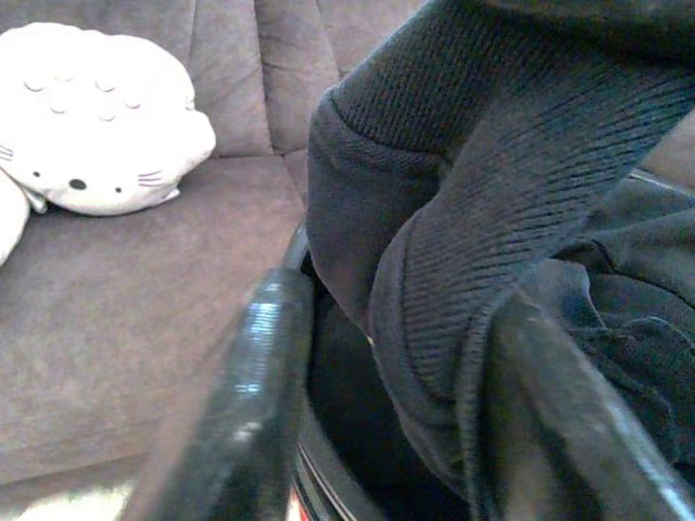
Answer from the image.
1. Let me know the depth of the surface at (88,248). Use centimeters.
59.1cm
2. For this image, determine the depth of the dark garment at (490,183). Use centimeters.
6.9cm
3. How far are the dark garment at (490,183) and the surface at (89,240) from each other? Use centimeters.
65.8cm
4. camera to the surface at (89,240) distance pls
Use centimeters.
60.2cm
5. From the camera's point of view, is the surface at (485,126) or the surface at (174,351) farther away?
the surface at (174,351)
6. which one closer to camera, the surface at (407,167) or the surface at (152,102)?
the surface at (407,167)
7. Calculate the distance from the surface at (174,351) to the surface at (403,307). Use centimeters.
52.4cm
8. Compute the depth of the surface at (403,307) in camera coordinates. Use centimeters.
7.6cm
